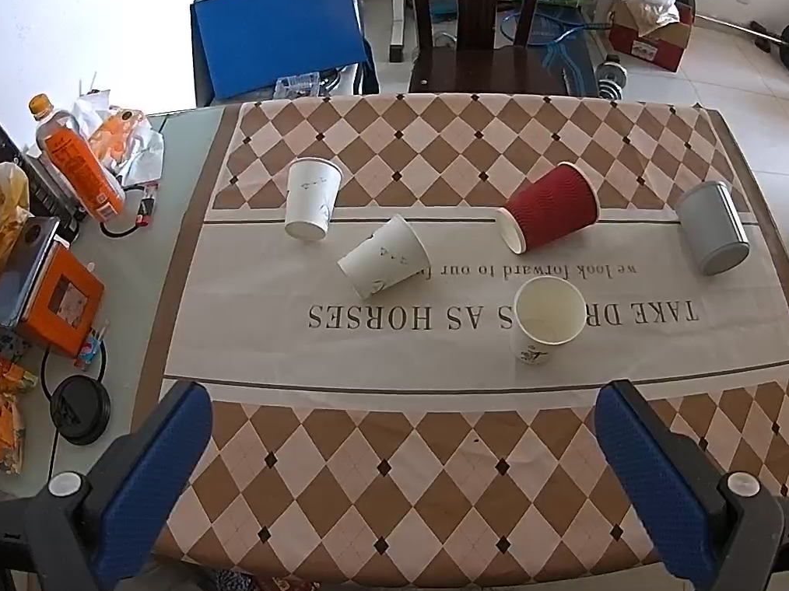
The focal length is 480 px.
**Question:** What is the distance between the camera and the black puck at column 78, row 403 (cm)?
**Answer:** about 46.9 cm

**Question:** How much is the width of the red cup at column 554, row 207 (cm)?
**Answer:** about 7.3 cm

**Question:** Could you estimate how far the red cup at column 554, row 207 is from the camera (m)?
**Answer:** about 0.544 m

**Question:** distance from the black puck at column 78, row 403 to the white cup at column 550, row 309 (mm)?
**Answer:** about 562 mm

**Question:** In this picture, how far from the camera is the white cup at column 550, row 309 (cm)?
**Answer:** about 45.9 cm

